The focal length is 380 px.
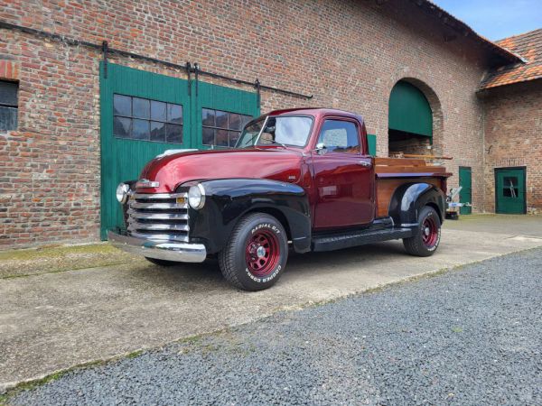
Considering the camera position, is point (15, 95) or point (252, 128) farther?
point (15, 95)

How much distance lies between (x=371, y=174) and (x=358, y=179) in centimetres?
30

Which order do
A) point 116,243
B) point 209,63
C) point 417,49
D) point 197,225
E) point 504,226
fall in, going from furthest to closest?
point 417,49 > point 504,226 > point 209,63 > point 116,243 > point 197,225

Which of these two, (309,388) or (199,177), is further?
(199,177)

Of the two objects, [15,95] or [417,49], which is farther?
[417,49]

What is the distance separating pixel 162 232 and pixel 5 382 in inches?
69.6

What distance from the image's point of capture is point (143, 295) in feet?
11.6

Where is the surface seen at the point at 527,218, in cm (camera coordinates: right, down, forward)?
(894, 55, 1334)

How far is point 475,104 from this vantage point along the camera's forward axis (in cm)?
1591

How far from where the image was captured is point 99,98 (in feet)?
22.0

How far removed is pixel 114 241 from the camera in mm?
3949

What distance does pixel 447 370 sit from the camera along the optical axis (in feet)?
6.71

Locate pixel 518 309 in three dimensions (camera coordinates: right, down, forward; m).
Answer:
(1.98, 0.86, 3.07)

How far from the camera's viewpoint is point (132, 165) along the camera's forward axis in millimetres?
7086

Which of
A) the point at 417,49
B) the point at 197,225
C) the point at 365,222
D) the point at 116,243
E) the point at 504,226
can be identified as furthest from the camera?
the point at 417,49

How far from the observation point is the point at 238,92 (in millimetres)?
8625

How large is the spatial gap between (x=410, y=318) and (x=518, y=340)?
679 millimetres

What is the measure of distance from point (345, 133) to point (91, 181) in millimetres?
4475

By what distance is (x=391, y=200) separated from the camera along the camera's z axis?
5242mm

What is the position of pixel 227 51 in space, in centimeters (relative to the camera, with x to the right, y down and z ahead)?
(-96, -332, 842)

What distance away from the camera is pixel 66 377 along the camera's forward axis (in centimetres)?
200

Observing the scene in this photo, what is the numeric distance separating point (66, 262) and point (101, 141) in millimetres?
2478

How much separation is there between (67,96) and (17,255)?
2705mm
